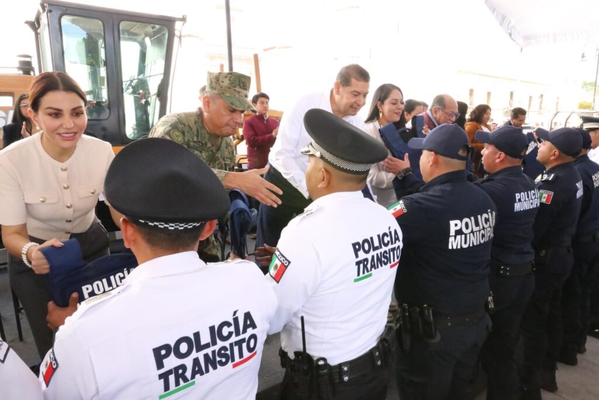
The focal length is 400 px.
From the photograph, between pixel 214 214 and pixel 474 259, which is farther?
pixel 474 259

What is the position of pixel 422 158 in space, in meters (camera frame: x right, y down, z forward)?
(0.70, -0.24, 2.29)

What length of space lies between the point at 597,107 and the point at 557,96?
1595 centimetres

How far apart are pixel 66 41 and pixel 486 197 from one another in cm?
466

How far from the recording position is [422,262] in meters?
2.09

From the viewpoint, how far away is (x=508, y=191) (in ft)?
8.05

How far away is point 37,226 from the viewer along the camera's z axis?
200 centimetres

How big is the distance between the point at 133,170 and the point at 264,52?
19.5m

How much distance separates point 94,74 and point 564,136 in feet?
16.0

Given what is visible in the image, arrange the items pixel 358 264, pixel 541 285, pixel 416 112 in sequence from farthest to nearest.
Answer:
pixel 416 112, pixel 541 285, pixel 358 264

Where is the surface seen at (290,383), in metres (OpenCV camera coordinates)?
(-0.04, 0.75, 1.63)

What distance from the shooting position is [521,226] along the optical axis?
252 centimetres

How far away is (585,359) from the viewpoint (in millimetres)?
3482

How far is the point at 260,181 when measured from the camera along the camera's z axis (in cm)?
205

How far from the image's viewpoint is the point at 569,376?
3.25 metres

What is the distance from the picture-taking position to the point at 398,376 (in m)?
2.18

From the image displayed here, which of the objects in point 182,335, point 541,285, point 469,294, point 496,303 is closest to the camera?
point 182,335

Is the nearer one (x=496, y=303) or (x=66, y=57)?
(x=496, y=303)

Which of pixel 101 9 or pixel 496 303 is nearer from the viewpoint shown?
pixel 496 303

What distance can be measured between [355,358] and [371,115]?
2638mm

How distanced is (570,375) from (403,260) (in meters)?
2.27

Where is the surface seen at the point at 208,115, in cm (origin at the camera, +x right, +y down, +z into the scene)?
(-55, -51, 240)

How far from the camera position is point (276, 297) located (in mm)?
1359
